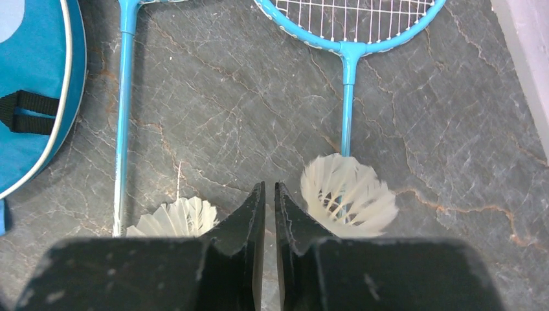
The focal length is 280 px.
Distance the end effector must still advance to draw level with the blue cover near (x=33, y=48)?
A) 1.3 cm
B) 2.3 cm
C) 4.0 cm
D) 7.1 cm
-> D) 7.1 cm
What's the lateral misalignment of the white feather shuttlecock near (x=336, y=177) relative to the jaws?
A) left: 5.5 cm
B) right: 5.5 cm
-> B) right: 5.5 cm
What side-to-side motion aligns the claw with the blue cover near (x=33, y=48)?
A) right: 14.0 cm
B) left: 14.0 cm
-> B) left: 14.0 cm
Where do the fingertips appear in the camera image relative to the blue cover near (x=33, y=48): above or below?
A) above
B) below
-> B) below
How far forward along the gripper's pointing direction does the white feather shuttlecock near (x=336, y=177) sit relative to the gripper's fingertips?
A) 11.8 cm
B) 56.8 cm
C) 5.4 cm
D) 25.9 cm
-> C) 5.4 cm
